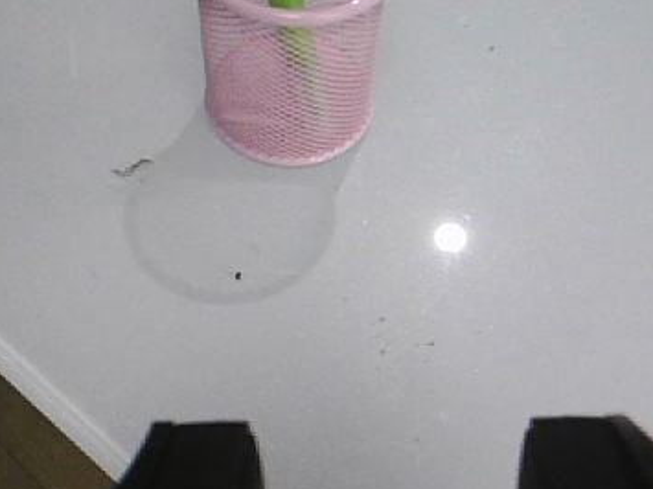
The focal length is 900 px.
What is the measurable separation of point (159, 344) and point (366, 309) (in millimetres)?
88

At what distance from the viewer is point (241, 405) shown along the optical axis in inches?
14.42

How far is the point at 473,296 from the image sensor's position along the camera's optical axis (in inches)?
15.58

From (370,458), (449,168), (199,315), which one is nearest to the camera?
(370,458)

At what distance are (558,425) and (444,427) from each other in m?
0.26

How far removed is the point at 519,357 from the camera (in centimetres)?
38.2

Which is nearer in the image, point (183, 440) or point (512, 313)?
point (183, 440)

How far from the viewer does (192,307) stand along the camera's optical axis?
1.273 ft

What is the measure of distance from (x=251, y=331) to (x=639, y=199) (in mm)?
195

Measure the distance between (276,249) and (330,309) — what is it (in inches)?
1.50

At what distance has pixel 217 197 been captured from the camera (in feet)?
1.37

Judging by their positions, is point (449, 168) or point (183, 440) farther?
point (449, 168)

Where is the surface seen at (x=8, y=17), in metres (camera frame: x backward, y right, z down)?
(-0.467, -0.160, -0.114)

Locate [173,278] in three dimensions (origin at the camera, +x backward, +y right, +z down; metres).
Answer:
(-0.395, -0.066, 0.015)

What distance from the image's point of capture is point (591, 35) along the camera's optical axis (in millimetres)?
480

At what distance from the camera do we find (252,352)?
0.38m

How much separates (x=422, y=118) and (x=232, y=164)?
96mm

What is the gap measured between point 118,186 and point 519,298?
0.19 m

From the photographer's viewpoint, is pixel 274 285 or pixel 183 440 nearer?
pixel 183 440

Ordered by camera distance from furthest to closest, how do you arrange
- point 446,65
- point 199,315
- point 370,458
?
1. point 446,65
2. point 199,315
3. point 370,458

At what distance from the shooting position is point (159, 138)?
1.418 feet

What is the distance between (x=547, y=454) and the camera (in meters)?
0.10

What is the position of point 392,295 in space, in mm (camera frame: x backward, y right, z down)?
(-395, 29, 22)
